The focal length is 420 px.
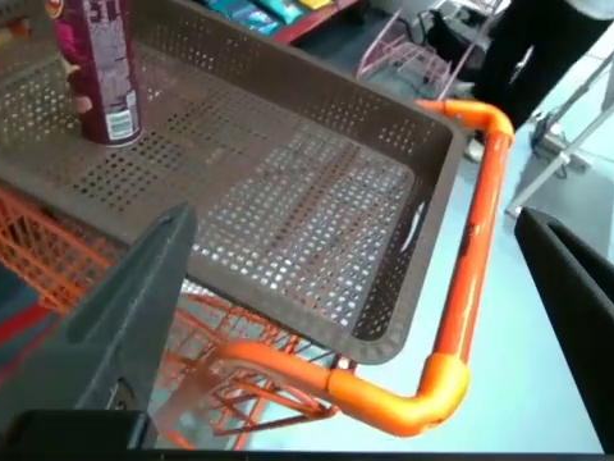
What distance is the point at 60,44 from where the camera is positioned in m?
0.385

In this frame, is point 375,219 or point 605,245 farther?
point 605,245

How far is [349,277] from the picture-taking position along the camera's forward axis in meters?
0.445

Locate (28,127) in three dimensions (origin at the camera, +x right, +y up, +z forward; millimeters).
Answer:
(-302, 112, 470)

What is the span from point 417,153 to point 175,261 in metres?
0.502

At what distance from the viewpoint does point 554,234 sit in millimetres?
103

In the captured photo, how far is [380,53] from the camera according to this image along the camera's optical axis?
1.615 m

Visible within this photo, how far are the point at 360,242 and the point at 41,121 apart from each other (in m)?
0.378

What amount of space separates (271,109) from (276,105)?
0.039 feet

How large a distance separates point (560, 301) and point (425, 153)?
1.586ft

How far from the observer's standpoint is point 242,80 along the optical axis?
1.934ft

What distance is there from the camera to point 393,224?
50.9 centimetres

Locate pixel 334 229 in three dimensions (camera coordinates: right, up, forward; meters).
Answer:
(0.030, 0.000, 0.490)

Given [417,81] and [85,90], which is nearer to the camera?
[85,90]

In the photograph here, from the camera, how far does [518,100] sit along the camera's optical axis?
1.587m

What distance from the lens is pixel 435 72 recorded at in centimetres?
173.5

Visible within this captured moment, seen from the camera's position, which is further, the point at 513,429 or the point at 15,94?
the point at 513,429
